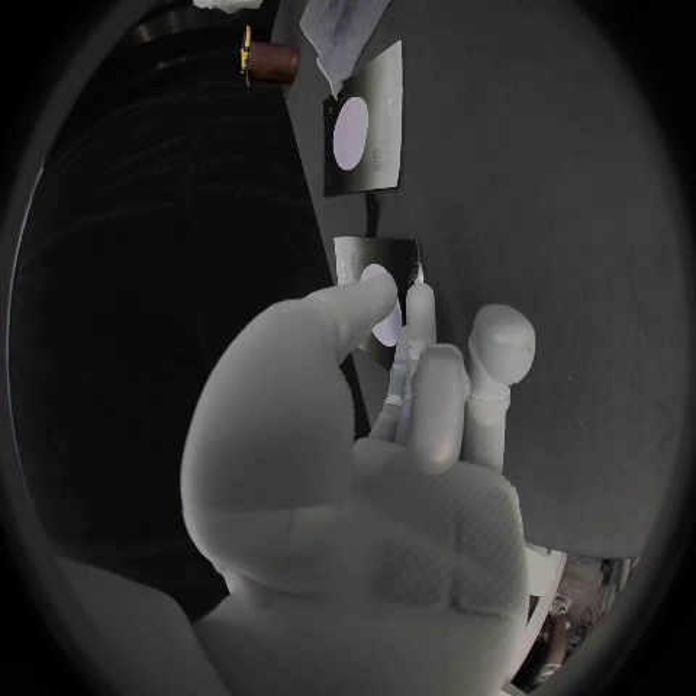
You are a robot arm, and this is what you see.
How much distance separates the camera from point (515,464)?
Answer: Depth: 5.6 inches.
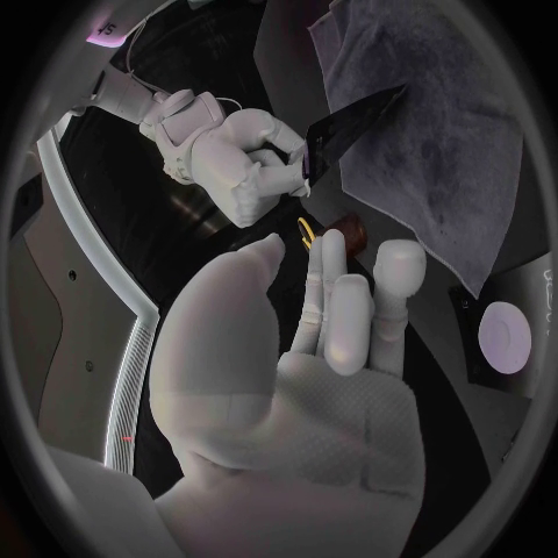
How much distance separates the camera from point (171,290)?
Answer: Depth: 52.8 inches.
